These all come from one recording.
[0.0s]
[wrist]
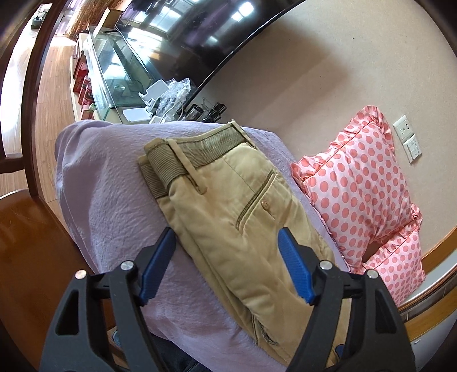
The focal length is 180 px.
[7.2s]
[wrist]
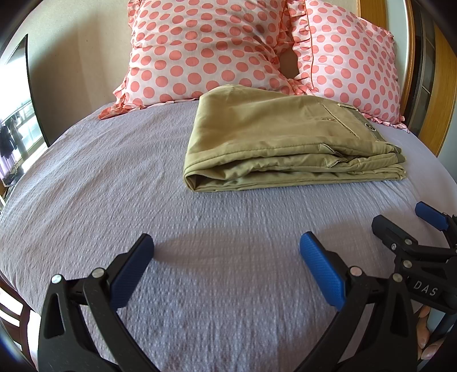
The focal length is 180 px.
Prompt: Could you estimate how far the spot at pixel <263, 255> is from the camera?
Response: about 10.8 cm

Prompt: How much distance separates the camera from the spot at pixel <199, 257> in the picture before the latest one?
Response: about 11.1 cm

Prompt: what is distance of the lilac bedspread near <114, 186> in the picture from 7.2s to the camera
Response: about 15.6 cm

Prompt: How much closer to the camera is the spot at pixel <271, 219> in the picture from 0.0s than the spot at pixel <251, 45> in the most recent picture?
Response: 14.3 cm

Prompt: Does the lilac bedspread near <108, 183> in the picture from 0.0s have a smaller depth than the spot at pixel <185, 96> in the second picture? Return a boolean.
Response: true

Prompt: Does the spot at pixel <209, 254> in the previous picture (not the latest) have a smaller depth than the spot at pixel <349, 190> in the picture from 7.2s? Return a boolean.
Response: true

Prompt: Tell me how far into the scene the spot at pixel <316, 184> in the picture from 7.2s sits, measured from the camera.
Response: about 15.7 cm

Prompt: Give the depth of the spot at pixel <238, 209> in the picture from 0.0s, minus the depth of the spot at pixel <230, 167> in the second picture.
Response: 2.6 cm

